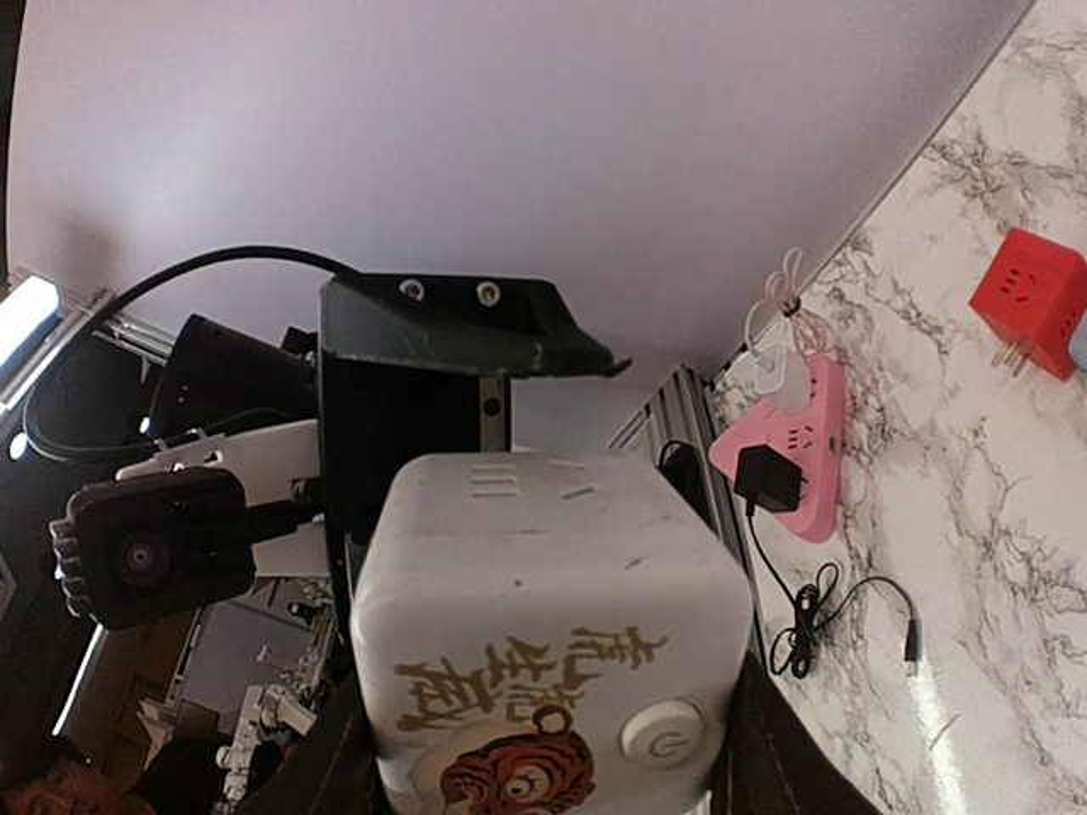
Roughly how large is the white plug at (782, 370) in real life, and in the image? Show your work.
Real span: about 5.0 cm
Edge pixels: (782, 343), (782, 410)
Span in the image = 410 - 343 = 67 px
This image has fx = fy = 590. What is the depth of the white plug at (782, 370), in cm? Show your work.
Distance from the camera = focal length * real span / span in the image = 590 * 5.0 / 67 = 44.0 cm
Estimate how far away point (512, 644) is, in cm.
7.2
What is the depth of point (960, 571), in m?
0.28
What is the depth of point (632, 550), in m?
0.08
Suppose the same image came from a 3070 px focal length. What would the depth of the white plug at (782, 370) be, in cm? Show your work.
Distance from the camera = focal length * real span / span in the image = 3070 * 5.0 / 67 = 229.1 cm
